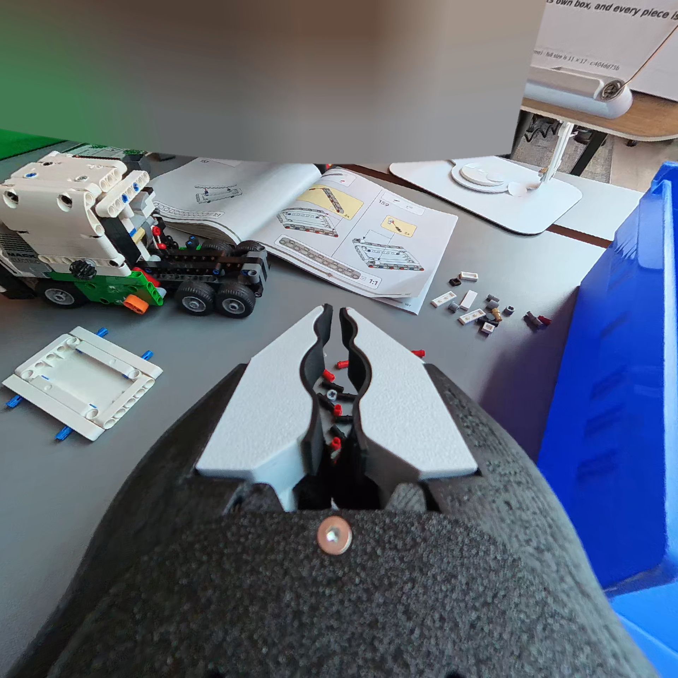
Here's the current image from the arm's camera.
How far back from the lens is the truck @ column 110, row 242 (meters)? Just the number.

0.190

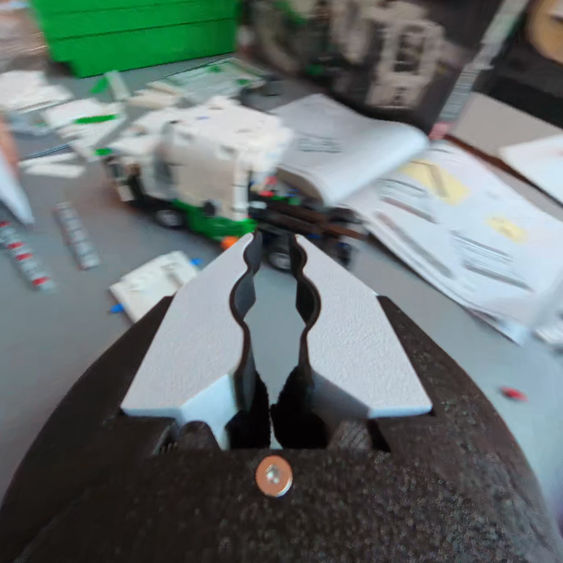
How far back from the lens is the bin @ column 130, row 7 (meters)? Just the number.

0.393

